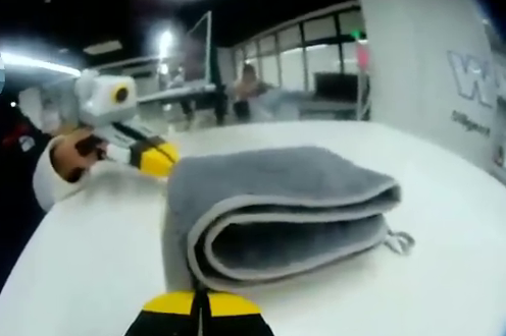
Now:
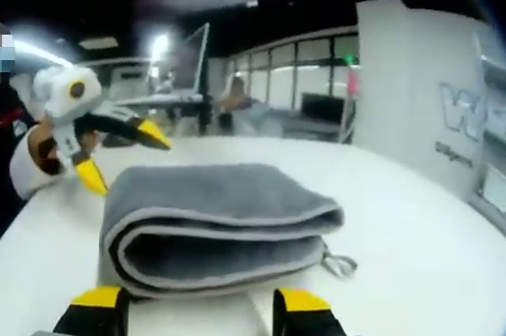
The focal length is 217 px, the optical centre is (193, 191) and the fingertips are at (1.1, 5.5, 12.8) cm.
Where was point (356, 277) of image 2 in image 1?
[415, 253]
